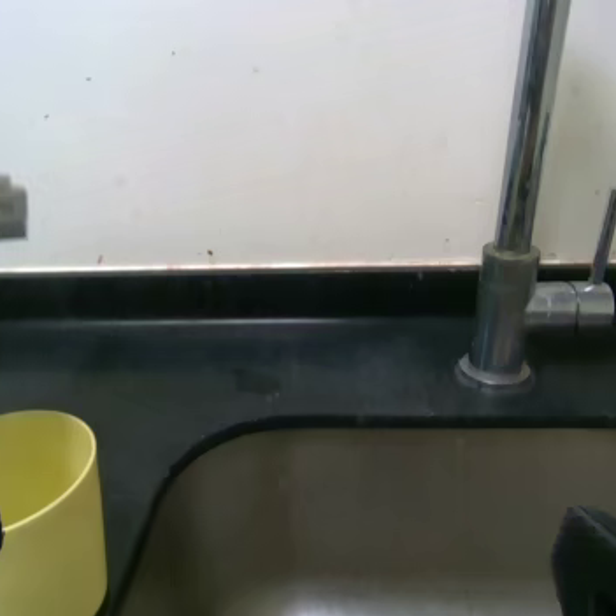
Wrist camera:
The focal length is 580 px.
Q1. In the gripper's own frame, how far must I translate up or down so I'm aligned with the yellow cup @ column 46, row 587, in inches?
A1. It's 4.8 in down.

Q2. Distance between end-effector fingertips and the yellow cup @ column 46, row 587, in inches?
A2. 6.8 in.

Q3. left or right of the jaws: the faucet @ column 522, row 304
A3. The faucet @ column 522, row 304? right.

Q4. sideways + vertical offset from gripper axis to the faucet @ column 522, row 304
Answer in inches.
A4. Shift 6.4 in right and 4.0 in down.

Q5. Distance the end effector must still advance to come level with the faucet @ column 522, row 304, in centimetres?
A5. Approximately 28.8 cm.

